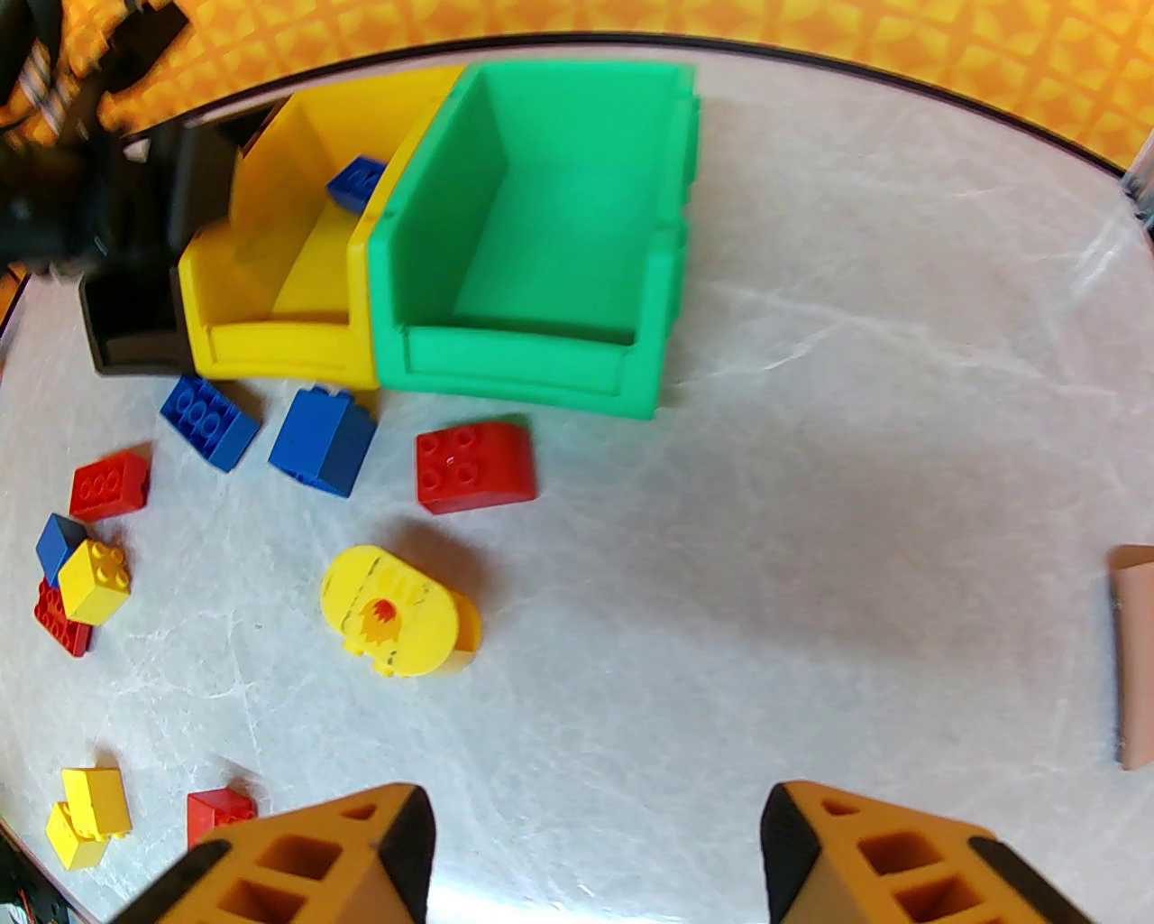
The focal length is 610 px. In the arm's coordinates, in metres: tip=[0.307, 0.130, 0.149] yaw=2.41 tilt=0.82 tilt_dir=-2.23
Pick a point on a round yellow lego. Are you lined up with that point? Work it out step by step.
Round yellow lego: pixel (394, 614)
Where the gripper would land if it went straight down: (614, 739)
Offset right in the image ≈ -0.082 m
Offset up in the image ≈ 0.046 m
Image right, in the arm's axes = (cos(yaw), sin(yaw)) = (cos(2.41), sin(2.41)) = (-0.744, 0.668)
Image up, in the arm's axes = (-sin(yaw), cos(yaw)) = (-0.668, -0.744)
Move = offset right × image right + offset up × image up = -0.082 × (-0.744, 0.668) + 0.046 × (-0.668, -0.744) = (0.030, -0.089) m
Target = tip + move = (0.307, 0.130) + (0.030, -0.089) = (0.337, 0.041) m
Distance to move = √(0.030² + (-0.089)²) = 0.094 m
Lined up (within 0.02 m)? 0.094 ≥ 0.02, so no
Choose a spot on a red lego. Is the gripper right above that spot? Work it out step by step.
Red lego: pixel (471, 466)
Where the gripper would land if it went straight down: (614, 739)
Offset right in the image ≈ -0.056 m
Offset up in the image ≈ 0.109 m
Image right, in the arm's axes = (cos(yaw), sin(yaw)) = (cos(2.41), sin(2.41)) = (-0.744, 0.668)
Image up, in the arm's axes = (-sin(yaw), cos(yaw)) = (-0.668, -0.744)
Move = offset right × image right + offset up × image up = -0.056 × (-0.744, 0.668) + 0.109 × (-0.668, -0.744) = (-0.031, -0.119) m
Target = tip + move = (0.307, 0.130) + (-0.031, -0.119) = (0.276, 0.011) m
Distance to move = √((-0.031)² + (-0.119)²) = 0.123 m
Lined up (within 0.02 m)? 0.123 ≥ 0.02, so no
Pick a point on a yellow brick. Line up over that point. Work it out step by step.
Yellow brick: pixel (94, 578)
Where the gripper would land if it went straight down: (614, 739)
Offset right in the image ≈ -0.282 m
Offset up in the image ≈ 0.055 m
Image right, in the arm's axes = (cos(yaw), sin(yaw)) = (cos(2.41), sin(2.41)) = (-0.744, 0.668)
Image up, in the arm's axes = (-sin(yaw), cos(yaw)) = (-0.668, -0.744)
Move = offset right × image right + offset up × image up = -0.282 × (-0.744, 0.668) + 0.055 × (-0.668, -0.744) = (0.173, -0.229) m
Target = tip + move = (0.307, 0.130) + (0.173, -0.229) = (0.480, -0.099) m
Distance to move = √(0.173² + (-0.229)²) = 0.287 m
Lined up already (within 0.02 m)? 0.287 ≥ 0.02, so no
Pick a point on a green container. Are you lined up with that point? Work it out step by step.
Green container: pixel (526, 245)
Where the gripper would land if it went straight down: (614, 739)
Offset right in the image ≈ -0.040 m
Offset up in the image ≈ 0.238 m
Image right, in the arm's axes = (cos(yaw), sin(yaw)) = (cos(2.41), sin(2.41)) = (-0.744, 0.668)
Image up, in the arm's axes = (-sin(yaw), cos(yaw)) = (-0.668, -0.744)
Move = offset right × image right + offset up × image up = -0.040 × (-0.744, 0.668) + 0.238 × (-0.668, -0.744) = (-0.129, -0.204) m
Target = tip + move = (0.307, 0.130) + (-0.129, -0.204) = (0.178, -0.074) m
Distance to move = √((-0.129)² + (-0.204)²) = 0.241 m
Lined up (within 0.02 m)? 0.241 ≥ 0.02, so no
